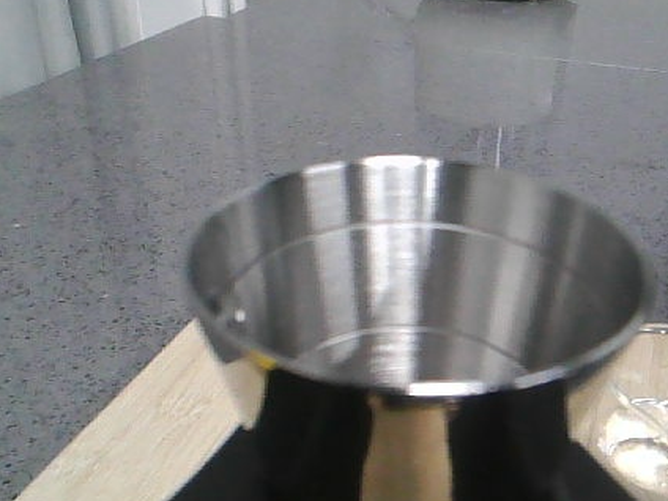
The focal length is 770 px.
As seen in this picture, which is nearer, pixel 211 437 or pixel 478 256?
pixel 478 256

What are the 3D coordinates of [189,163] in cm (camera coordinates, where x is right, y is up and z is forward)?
(-9.9, 6.1, 54.5)

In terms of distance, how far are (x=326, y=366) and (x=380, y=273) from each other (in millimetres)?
14

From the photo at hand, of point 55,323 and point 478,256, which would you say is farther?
point 55,323

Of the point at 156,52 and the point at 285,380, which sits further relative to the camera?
the point at 156,52

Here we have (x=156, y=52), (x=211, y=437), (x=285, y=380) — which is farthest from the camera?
(x=156, y=52)

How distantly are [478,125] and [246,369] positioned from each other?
56.1 cm

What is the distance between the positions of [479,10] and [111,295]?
663 mm

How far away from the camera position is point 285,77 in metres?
0.701

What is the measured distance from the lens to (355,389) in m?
0.058

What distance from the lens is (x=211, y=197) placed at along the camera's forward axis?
501 millimetres

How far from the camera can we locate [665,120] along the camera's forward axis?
2.002 feet

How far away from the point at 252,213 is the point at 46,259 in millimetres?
380

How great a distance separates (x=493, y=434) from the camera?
0.061 metres

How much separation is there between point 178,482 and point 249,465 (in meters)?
0.203

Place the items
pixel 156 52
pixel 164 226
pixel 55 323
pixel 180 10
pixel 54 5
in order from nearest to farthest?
1. pixel 55 323
2. pixel 164 226
3. pixel 54 5
4. pixel 156 52
5. pixel 180 10

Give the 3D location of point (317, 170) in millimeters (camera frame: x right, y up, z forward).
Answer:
(-2, 9, 91)

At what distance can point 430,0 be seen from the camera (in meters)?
0.952

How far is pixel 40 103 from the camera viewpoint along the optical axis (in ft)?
2.109

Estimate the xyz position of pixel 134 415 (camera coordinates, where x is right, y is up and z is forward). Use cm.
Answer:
(-7.5, -6.2, 30.7)

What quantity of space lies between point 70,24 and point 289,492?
71.0cm

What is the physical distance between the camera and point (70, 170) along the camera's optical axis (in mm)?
537

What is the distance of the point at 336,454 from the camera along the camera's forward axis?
6.4 cm
